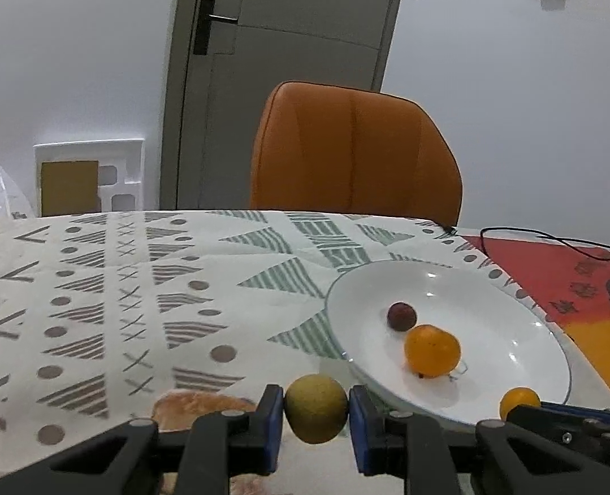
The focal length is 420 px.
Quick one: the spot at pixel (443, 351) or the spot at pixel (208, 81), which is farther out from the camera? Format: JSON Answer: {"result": "spot at pixel (208, 81)"}
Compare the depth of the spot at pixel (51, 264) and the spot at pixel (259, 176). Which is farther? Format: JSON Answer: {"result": "spot at pixel (259, 176)"}
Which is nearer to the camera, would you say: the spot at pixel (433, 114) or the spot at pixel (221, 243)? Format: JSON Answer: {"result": "spot at pixel (221, 243)"}
